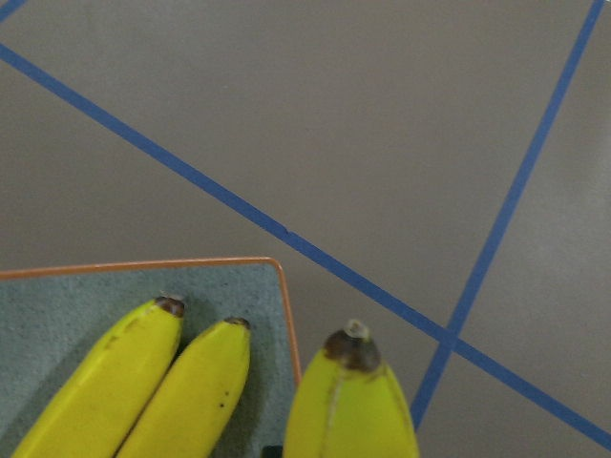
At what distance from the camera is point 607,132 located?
0.371 metres

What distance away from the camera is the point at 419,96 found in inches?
14.39

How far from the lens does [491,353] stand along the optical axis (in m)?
0.299

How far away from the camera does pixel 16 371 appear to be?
23.3cm

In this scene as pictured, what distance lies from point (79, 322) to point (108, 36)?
237mm

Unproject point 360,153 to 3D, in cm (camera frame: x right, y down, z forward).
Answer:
(4.2, -6.0, 34.3)

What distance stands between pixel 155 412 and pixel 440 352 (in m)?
0.183

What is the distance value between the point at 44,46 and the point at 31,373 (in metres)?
0.257

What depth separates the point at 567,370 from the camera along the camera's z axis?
0.299 m

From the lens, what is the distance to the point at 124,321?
0.752ft

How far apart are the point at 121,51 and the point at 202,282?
21.0cm

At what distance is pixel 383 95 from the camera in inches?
14.28

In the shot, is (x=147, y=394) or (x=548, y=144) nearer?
(x=147, y=394)

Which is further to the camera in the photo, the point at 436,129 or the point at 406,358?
the point at 436,129

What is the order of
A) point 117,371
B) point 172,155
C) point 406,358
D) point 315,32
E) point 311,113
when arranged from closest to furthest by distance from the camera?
point 117,371 → point 406,358 → point 172,155 → point 311,113 → point 315,32

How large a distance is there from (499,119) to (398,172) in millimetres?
103

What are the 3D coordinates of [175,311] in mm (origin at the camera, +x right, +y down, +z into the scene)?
(-70, 43, 237)

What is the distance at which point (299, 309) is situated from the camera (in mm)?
297

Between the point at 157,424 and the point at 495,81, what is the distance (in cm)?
36.1

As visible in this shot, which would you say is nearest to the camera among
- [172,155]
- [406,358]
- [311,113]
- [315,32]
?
[406,358]

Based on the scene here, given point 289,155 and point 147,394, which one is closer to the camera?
point 147,394

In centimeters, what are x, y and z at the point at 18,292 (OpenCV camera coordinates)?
(-16.9, 3.6, 25.9)

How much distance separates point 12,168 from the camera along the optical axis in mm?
313
